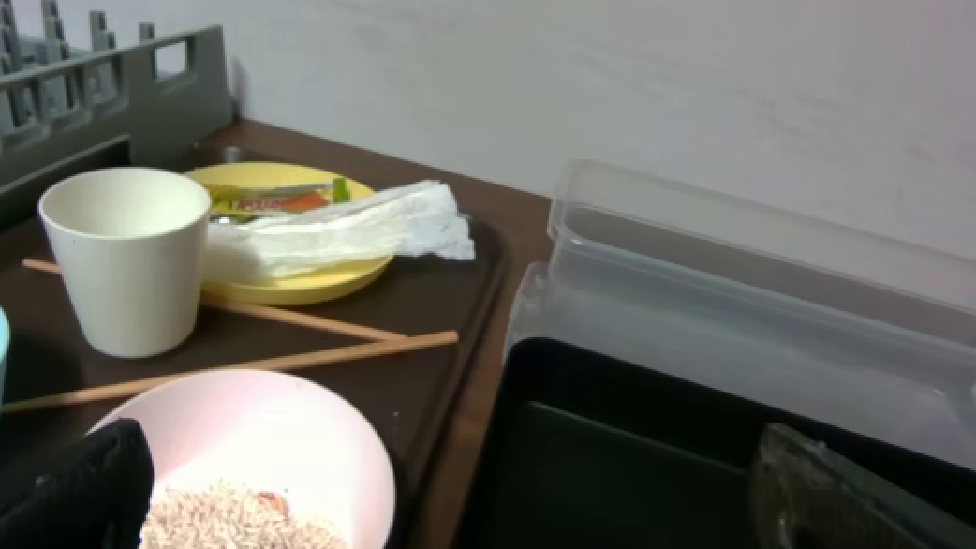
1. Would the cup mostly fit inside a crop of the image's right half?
No
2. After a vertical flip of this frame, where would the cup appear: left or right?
Left
